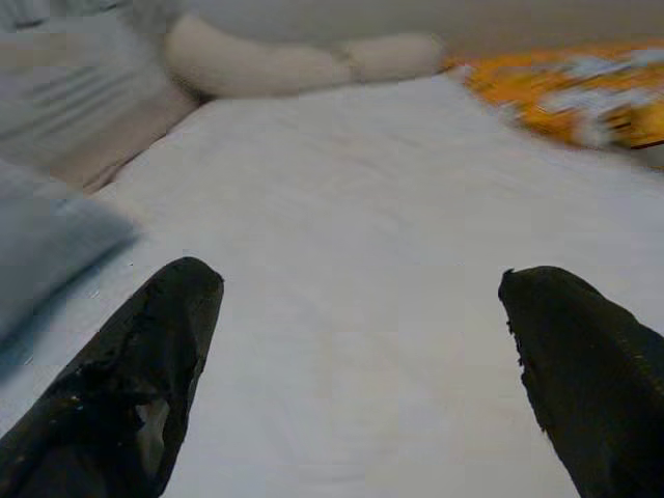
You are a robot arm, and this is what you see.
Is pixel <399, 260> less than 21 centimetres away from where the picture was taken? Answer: no
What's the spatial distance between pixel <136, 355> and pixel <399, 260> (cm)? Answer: 42.0 centimetres
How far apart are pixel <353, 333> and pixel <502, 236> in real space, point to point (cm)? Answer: 22.8 centimetres
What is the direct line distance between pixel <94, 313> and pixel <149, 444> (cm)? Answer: 43.8 centimetres
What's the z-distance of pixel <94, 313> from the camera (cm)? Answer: 44.0 centimetres
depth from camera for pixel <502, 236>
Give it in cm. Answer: 49.1 centimetres
